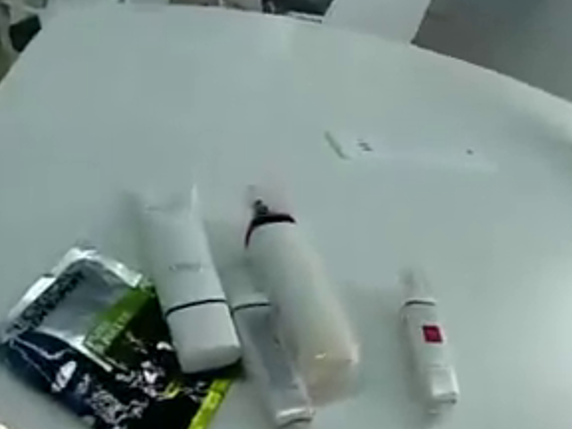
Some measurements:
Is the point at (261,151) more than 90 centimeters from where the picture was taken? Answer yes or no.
No
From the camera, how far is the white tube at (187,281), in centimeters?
27.0 centimeters
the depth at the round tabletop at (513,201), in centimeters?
53.0 centimeters
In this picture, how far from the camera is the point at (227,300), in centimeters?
27.2 centimeters
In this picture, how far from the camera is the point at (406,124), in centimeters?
62.1 centimeters
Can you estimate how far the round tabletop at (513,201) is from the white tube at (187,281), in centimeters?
46.9 centimeters
